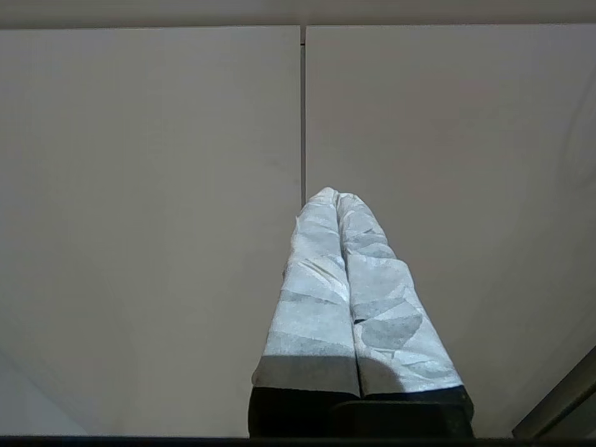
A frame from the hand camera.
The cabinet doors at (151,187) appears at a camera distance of 16.1 inches.
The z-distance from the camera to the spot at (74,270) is 19.8 inches.
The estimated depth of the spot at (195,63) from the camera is 12.7 inches.
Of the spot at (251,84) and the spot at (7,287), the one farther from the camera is the spot at (7,287).
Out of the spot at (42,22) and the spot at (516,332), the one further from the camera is the spot at (516,332).
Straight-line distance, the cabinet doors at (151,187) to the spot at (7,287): 11.3 inches.
